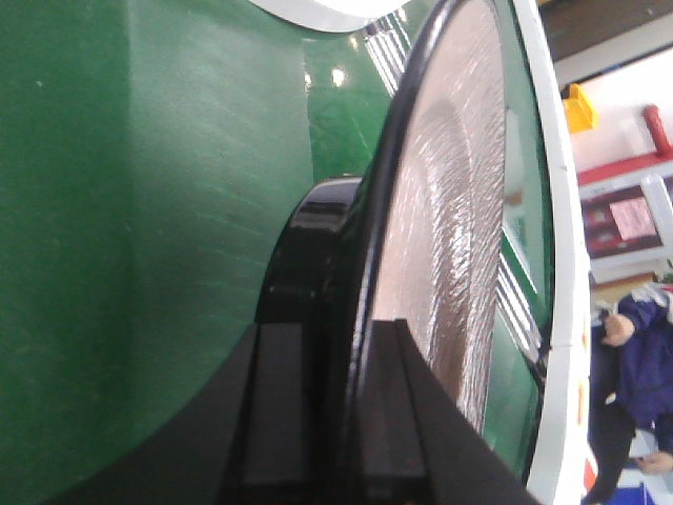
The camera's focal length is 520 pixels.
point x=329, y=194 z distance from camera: 0.167 m
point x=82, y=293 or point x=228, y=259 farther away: point x=228, y=259
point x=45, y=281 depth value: 0.245 m
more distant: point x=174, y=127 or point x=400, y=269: point x=174, y=127
